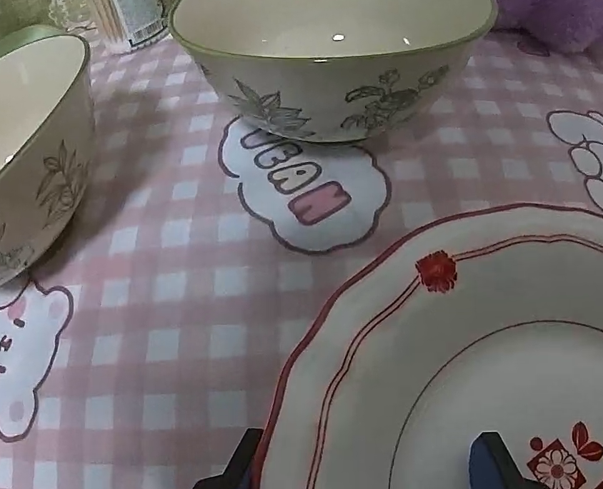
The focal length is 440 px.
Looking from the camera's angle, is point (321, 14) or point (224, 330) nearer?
point (224, 330)

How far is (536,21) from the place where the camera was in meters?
0.236

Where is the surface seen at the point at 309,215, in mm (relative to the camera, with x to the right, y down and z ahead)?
(3, -11, 174)

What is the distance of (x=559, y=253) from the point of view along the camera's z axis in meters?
0.121

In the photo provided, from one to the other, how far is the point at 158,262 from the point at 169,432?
68 millimetres

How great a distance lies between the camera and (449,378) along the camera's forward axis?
4.69 inches

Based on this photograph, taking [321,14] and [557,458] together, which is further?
[321,14]

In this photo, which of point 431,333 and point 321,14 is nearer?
point 431,333

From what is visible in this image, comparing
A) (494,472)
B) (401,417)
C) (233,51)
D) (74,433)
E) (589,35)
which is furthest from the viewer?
(589,35)

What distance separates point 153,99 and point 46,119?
0.411 feet

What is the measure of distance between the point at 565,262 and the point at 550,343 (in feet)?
0.088

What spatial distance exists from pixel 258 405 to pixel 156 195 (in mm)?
107

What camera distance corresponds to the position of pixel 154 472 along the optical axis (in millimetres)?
123

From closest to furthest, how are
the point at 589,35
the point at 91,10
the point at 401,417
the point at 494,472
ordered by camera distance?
the point at 494,472, the point at 401,417, the point at 589,35, the point at 91,10

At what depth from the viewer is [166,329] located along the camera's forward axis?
152 mm

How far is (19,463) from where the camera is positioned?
0.127 metres

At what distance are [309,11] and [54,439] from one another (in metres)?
0.213

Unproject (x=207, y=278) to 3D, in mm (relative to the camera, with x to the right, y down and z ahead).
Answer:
(-35, 12, 162)

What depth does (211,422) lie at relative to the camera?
0.131 m

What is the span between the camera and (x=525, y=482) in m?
0.077

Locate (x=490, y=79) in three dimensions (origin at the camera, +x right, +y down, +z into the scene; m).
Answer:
(0.102, -0.099, 0.223)

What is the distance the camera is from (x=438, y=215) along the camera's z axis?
16.9 centimetres

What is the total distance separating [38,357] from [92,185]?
3.48 inches
